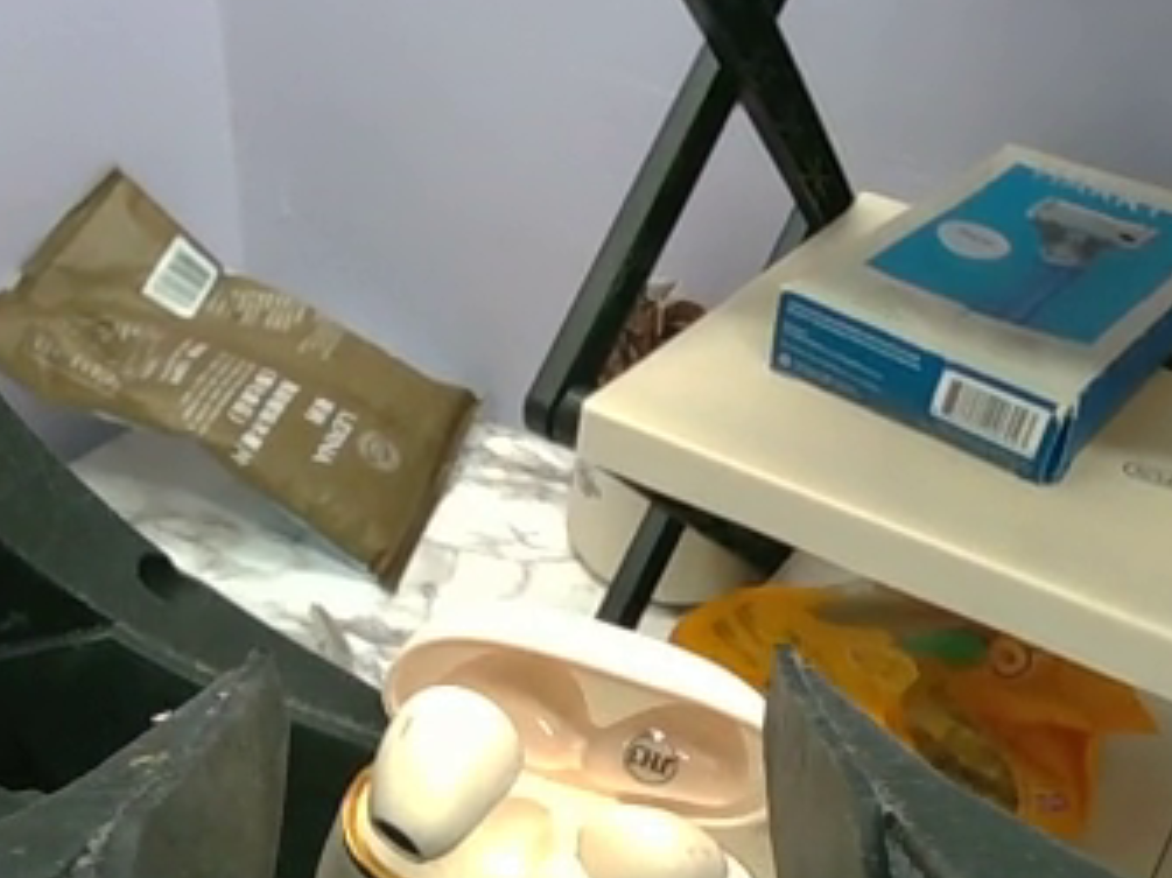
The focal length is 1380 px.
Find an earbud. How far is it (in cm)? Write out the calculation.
Location: (446, 764)
Opposite edges: (375, 829), (496, 708)
Size in pixels = √((496 − 375)² + (829 − 708)²) = 171 px
Actual size ≈ 1.8 cm
Distance from the camera = focal length × actual size ÷ size in pixels = 1380 × 1.8 ÷ 171 = 14.5 cm
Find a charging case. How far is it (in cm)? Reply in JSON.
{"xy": [624, 718], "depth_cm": 17.0}
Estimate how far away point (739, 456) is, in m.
0.458
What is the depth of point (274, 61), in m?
0.859
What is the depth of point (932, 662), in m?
0.573
